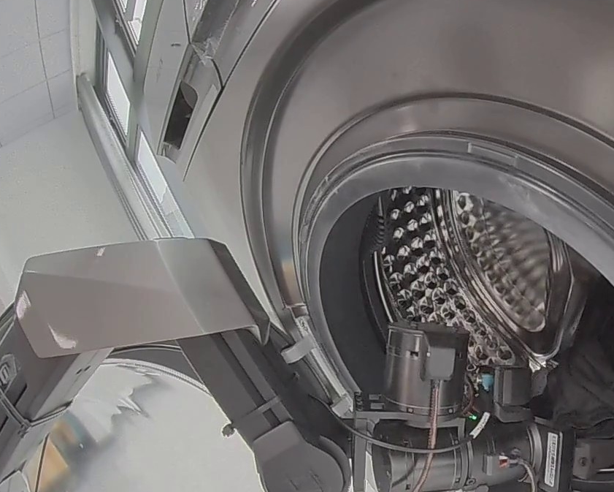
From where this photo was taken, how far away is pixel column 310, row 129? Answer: 22.3 centimeters.
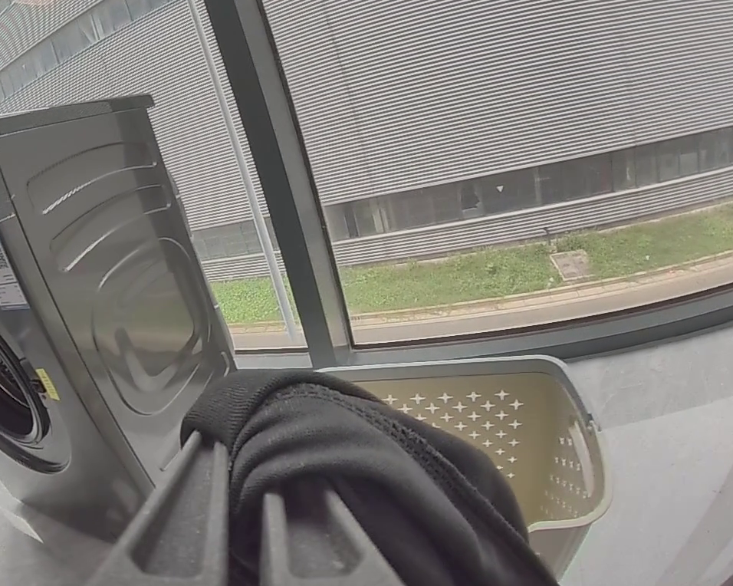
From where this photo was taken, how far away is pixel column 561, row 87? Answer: 78.5 centimeters.
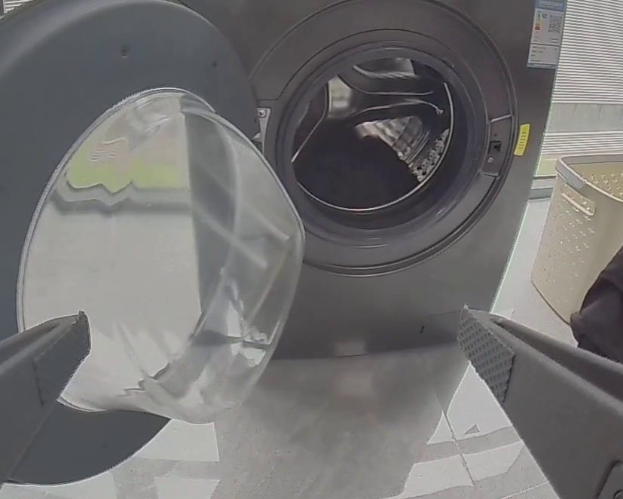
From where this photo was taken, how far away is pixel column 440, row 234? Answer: 68.7 centimeters.
